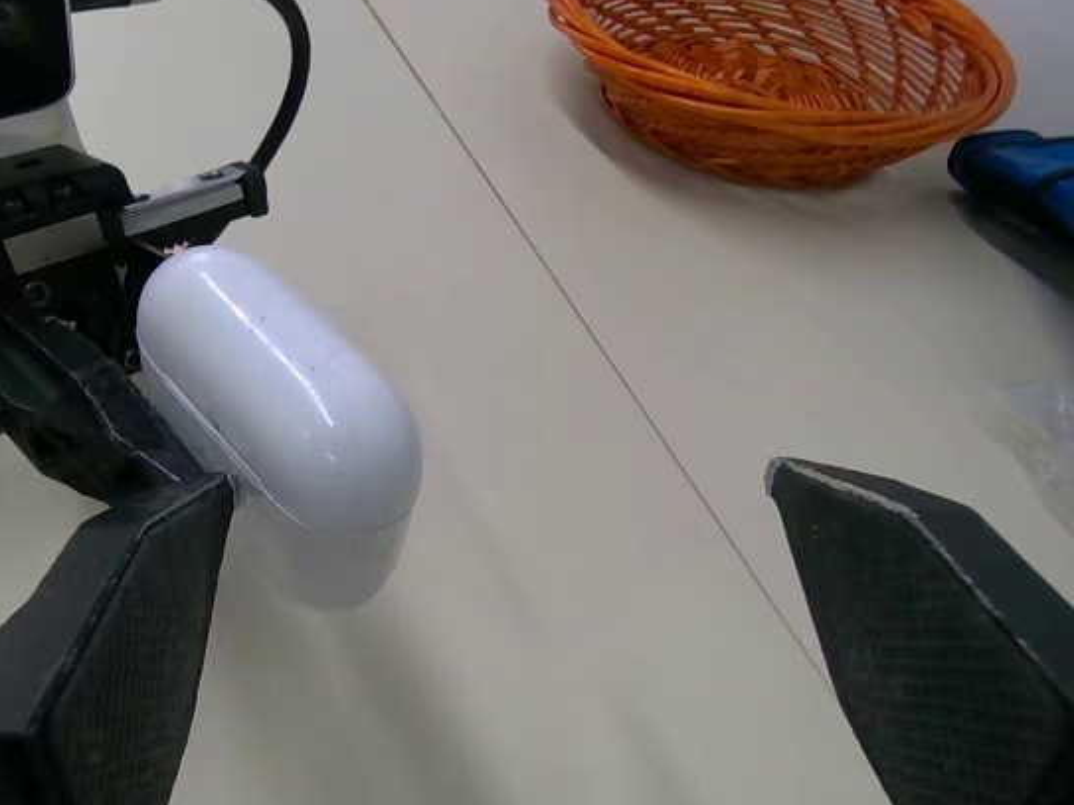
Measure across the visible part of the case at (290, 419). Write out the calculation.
Actual size ≈ 5.6 cm
Endpoints: (180, 258), (392, 568)
Apparent size = √((392 - 180)² + (568 - 258)²) = 376 px
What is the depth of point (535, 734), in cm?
23.8
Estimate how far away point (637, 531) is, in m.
0.298
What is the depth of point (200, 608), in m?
0.087
